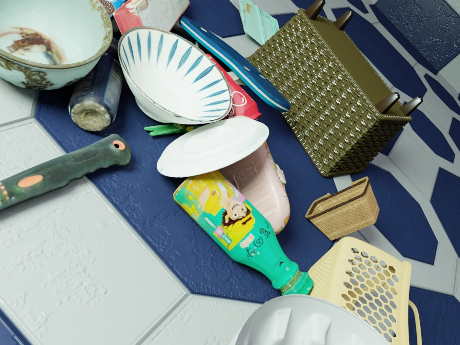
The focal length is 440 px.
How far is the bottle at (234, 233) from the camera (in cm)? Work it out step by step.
Endpoints: (188, 177), (306, 294)
Actual size ≈ 21.5 cm
Size in the image = sqrt((306 - 188)^2 + (294 - 177)^2) = 166 px
Depth = focal length * actual size / size in the image = 440 * 21.5 / 166 = 57.0 cm
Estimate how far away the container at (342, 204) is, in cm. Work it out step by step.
Endpoints: (306, 218), (372, 188)
Actual size ≈ 12.1 cm
Size in the image = sqrt((372 - 306)^2 + (218 - 188)^2) = 72 px
Depth = focal length * actual size / size in the image = 440 * 12.1 / 72 = 73.9 cm
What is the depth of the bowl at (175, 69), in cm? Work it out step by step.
Endpoints: (125, 78), (225, 79)
Actual size ≈ 14.6 cm
Size in the image = sqrt((225 - 125)^2 + (79 - 78)^2) = 100 px
Depth = focal length * actual size / size in the image = 440 * 14.6 / 100 = 64.2 cm
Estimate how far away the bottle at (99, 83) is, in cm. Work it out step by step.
Endpoints: (115, 39), (85, 130)
Actual size ≈ 12.8 cm
Size in the image = sqrt((115 - 85)^2 + (130 - 39)^2) = 96 px
Depth = focal length * actual size / size in the image = 440 * 12.8 / 96 = 58.7 cm
